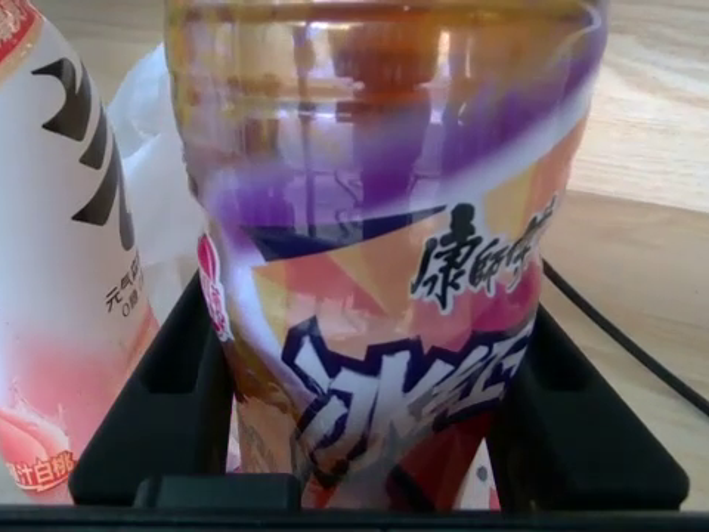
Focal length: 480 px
The photo places the tea bottle at (390, 296) at a depth of 7 cm.
Of the pair the spot at pixel (163, 352) and the spot at pixel (708, 166), the one farther out is the spot at pixel (708, 166).
Measured from the camera, the spot at pixel (167, 368) is 9 cm away.
The spot at pixel (638, 433) sits 8 cm from the camera.
Comparing the spot at pixel (665, 247) with the spot at pixel (575, 441), the object at greater depth is the spot at pixel (665, 247).
From where the picture was taken, the spot at pixel (180, 463) is about 7 cm away.
In the real scene, the spot at pixel (167, 368) and the tea bottle at (390, 296) are separated by 5 cm, point to point.
